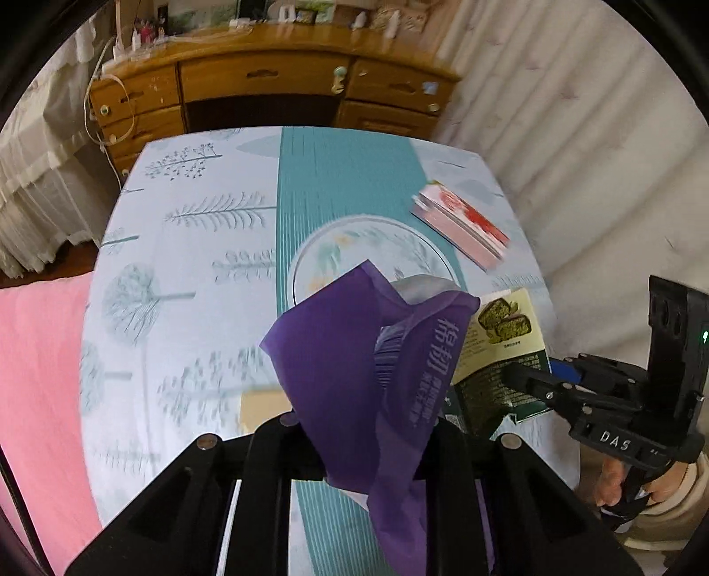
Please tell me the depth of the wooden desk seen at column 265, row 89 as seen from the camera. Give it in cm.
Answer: Estimated at 57.6 cm.
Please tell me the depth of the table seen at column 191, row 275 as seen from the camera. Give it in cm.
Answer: Estimated at 25.3 cm.
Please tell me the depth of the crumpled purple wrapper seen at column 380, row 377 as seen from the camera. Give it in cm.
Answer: Estimated at 7.1 cm.
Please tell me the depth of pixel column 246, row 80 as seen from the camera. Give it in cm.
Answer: Estimated at 53.1 cm.
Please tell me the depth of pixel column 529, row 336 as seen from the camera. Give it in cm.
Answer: Estimated at 15.1 cm.
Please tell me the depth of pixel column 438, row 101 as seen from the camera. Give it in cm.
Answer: Estimated at 68.2 cm.
